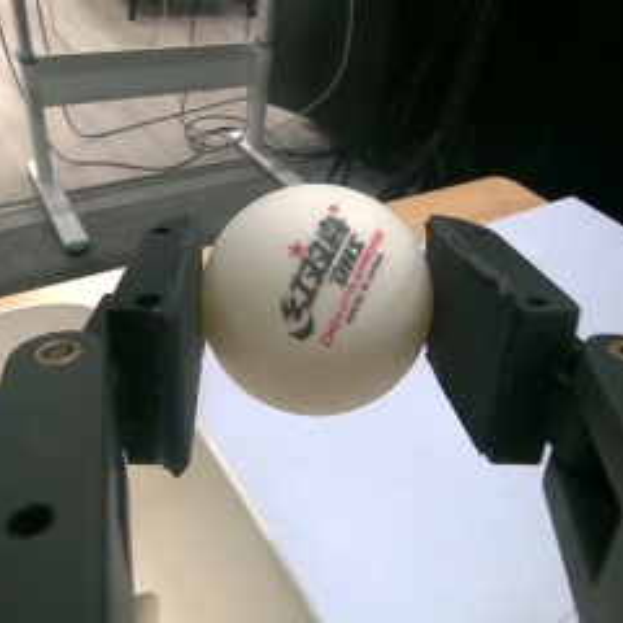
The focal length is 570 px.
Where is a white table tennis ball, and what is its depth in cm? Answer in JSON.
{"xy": [317, 276], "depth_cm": 10.2}
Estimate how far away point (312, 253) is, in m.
0.10
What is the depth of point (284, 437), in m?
0.36
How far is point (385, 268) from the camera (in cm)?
10.5
